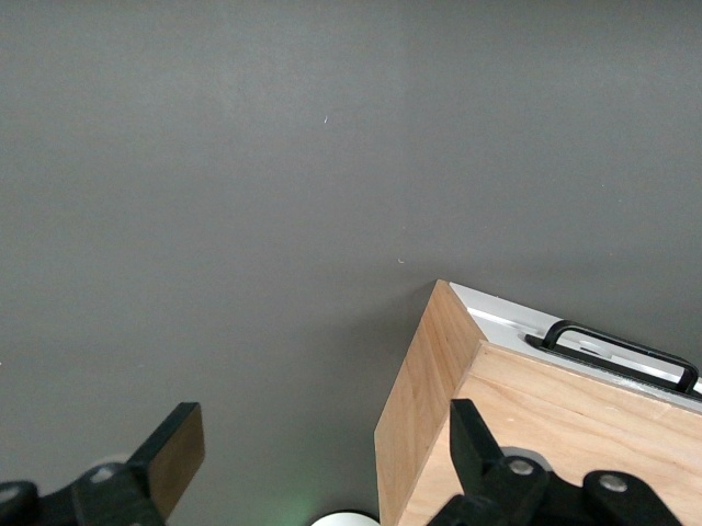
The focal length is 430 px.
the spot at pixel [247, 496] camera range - 67.3 cm
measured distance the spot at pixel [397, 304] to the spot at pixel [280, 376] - 20.1 cm
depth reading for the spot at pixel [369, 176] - 54.5 cm
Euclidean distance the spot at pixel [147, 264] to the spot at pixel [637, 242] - 66.3 cm
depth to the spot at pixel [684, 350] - 60.6 cm
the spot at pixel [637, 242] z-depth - 56.6 cm
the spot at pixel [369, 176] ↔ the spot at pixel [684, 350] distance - 51.7 cm
